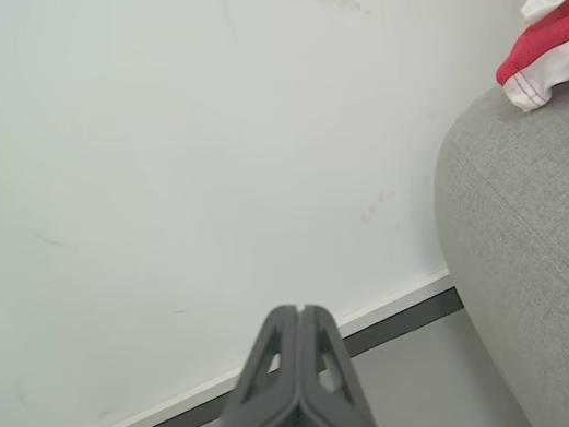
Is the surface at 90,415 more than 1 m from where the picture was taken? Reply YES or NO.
NO
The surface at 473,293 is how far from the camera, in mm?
404 mm
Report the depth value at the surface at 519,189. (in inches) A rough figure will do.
13 in
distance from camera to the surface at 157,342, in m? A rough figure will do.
0.73 m
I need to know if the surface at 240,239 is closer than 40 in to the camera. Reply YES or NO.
YES
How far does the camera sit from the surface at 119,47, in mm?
562 mm
